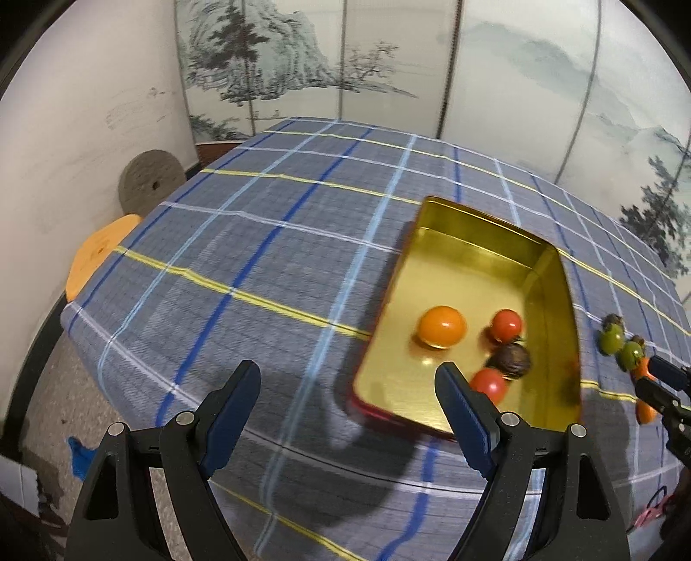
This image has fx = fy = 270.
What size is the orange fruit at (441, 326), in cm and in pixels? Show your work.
Actual size: about 3.5 cm
Edge pixels: (434, 348), (449, 306)
Size in pixels = sqrt((449 - 434)^2 + (348 - 306)^2) = 45 px
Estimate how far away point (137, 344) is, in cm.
19.5
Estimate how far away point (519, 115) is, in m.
0.61
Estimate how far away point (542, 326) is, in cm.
22.6
